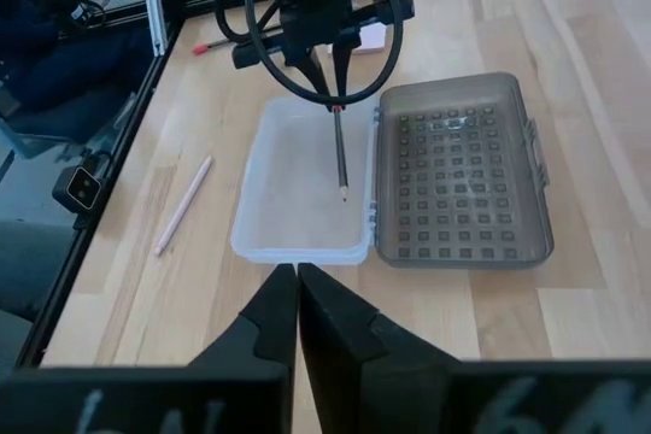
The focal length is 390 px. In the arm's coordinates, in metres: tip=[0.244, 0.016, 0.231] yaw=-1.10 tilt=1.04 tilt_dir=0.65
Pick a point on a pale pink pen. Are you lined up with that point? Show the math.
Pale pink pen: at (188, 197)
Spot straight below the gripper: (376, 425)
Error right in the picture ≈ -0.182 m
Error up in the picture ≈ 0.255 m
Picture right, in the arm's axes = (cos(yaw), sin(yaw)) = (cos(-1.10), sin(-1.10)) = (0.454, -0.891)
Picture up, in the arm's axes = (-sin(yaw), cos(yaw)) = (0.891, 0.454)
Move = error right × picture right + error up × picture up = -0.182 × (0.454, -0.891) + 0.255 × (0.891, 0.454) = (0.145, 0.278) m
Target = tip + move = (0.244, 0.016) + (0.145, 0.278) = (0.389, 0.294) m
Length of the move = √(0.145² + 0.278²) = 0.314 m
Lined up (within 0.02 m)? 0.314 ≥ 0.02, so no
